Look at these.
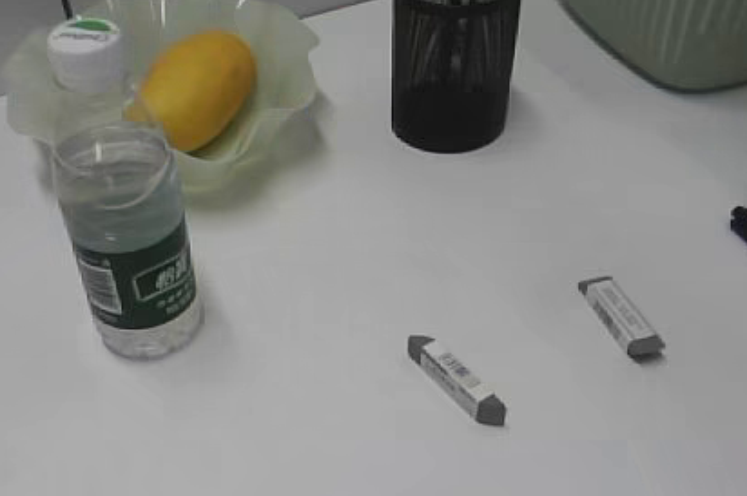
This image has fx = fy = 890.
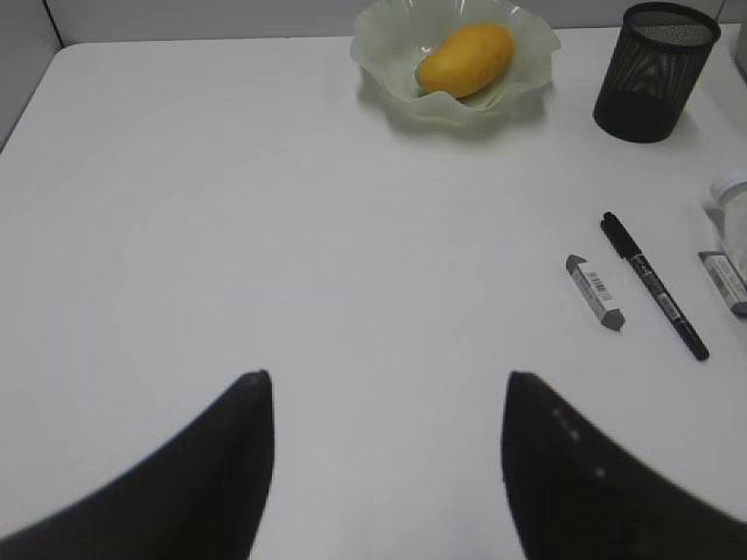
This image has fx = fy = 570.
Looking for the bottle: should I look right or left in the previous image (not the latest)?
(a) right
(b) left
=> b
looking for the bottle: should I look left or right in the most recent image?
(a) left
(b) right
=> b
